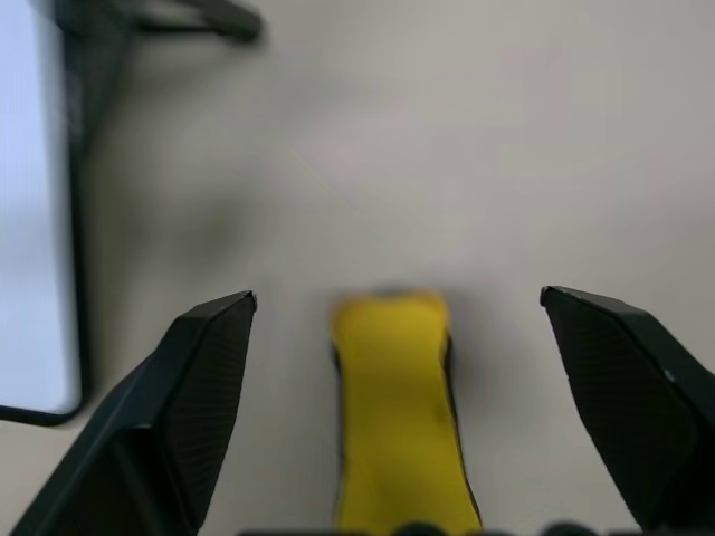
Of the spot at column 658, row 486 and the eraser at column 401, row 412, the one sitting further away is the eraser at column 401, row 412.
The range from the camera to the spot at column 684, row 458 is 6 cm.
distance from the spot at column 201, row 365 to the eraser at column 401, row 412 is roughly 7 cm
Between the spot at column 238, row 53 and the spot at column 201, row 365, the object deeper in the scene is the spot at column 238, row 53.
